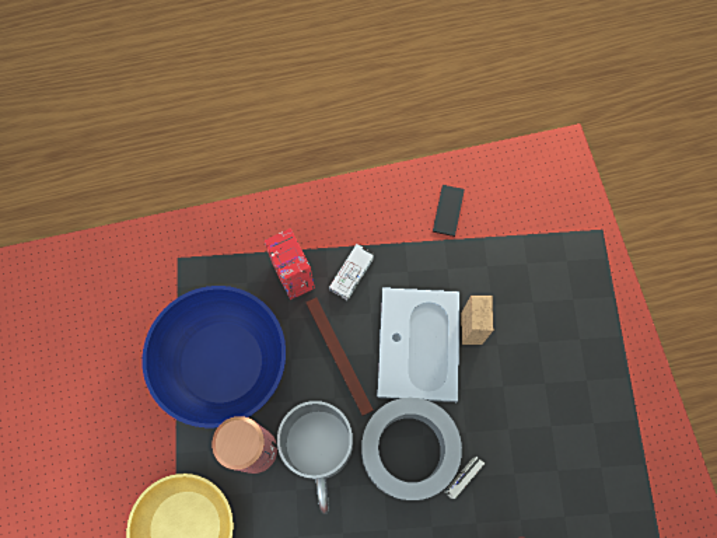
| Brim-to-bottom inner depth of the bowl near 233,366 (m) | 0.050 |
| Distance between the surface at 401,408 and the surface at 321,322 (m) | 0.152 |
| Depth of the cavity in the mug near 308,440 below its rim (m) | 0.074 |
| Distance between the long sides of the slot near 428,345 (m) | 0.048 |
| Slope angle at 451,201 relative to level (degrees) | 0 |
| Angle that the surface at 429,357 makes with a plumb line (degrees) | 90 |
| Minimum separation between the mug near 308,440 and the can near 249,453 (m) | 0.008 |
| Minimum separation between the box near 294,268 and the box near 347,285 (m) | 0.019 |
